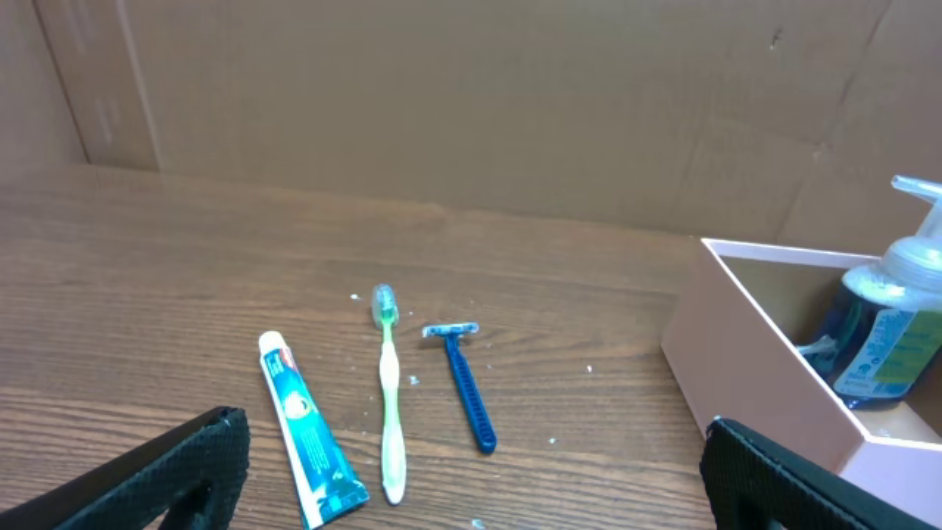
How far do I shift left or right to line up with the blue razor located at (449, 331)? -> Probably 1.7cm left.
Estimate the distance between the camera and the blue razor located at (449, 331). -> Around 37.0cm.
